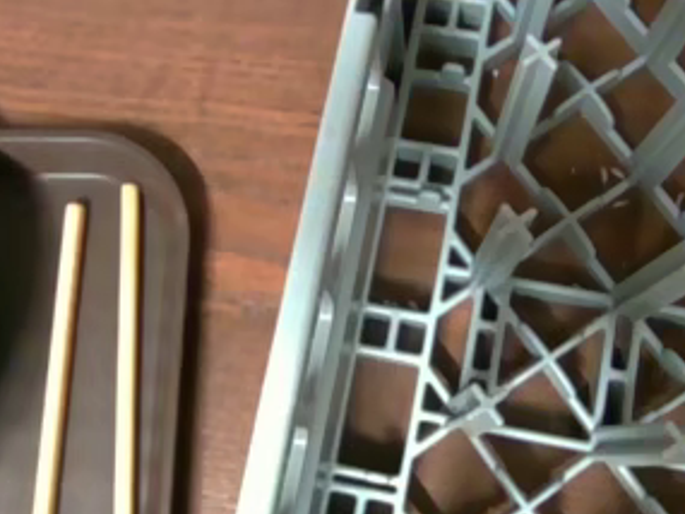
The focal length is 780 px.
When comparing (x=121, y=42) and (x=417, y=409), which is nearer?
(x=417, y=409)

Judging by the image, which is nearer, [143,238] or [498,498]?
[498,498]

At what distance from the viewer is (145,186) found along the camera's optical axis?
1.061 feet

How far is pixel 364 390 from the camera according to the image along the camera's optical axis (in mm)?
298

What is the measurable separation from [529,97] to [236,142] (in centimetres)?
13.3

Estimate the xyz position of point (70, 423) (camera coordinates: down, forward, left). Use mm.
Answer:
(65, 302, 106)

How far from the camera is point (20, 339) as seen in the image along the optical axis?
313 millimetres

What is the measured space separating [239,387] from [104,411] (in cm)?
5.3

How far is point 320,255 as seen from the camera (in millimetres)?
215

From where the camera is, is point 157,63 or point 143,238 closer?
point 143,238

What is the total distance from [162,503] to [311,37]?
0.664 feet

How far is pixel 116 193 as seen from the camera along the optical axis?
1.067ft

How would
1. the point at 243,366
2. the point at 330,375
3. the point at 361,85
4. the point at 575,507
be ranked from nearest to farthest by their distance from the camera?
1. the point at 361,85
2. the point at 330,375
3. the point at 575,507
4. the point at 243,366

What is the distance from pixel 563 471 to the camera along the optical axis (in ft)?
0.901

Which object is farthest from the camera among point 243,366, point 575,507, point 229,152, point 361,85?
point 229,152

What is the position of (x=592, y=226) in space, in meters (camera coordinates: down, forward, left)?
(-0.012, 0.306, -0.098)

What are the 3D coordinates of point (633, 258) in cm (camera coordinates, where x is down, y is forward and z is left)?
(0.1, 30.2, -11.3)

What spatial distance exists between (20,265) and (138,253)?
0.168 ft

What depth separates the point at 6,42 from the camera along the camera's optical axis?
352 millimetres

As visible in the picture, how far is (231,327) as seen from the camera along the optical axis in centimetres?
31.2

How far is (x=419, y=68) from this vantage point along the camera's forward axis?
323mm

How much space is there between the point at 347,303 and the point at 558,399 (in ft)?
0.298

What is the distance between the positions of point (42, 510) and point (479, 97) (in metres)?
0.234
